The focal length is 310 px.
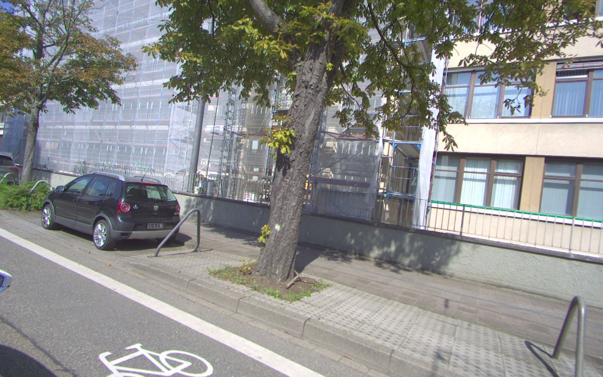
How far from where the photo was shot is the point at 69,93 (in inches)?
479

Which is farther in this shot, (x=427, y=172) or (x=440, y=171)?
(x=440, y=171)

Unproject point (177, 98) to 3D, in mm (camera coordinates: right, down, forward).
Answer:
(-2744, -2075, 6778)

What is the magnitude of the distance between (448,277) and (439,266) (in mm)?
286

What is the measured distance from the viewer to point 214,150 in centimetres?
1981

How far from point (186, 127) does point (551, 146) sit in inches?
743

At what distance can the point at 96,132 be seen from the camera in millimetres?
29925

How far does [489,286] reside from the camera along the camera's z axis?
684 cm

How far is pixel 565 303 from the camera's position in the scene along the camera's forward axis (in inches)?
243

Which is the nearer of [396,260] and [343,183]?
[396,260]

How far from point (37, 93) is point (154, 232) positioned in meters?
7.93

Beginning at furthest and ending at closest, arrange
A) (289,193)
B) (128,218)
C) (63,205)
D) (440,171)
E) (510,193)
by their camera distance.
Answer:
(440,171)
(510,193)
(63,205)
(128,218)
(289,193)

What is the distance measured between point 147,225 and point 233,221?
4.32 m

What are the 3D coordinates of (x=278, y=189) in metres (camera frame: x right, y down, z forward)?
(-0.39, -0.11, 4.90)

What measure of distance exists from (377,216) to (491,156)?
6.45 m

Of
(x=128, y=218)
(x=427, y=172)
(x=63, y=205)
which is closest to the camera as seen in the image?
(x=128, y=218)

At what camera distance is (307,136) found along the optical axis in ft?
15.7

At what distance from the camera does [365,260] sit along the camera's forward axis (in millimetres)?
7918

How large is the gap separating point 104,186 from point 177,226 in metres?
1.90

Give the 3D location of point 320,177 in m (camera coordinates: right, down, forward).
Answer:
(0.83, -0.84, 14.25)

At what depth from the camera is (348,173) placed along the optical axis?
13522mm

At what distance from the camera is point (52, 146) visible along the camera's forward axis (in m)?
34.5
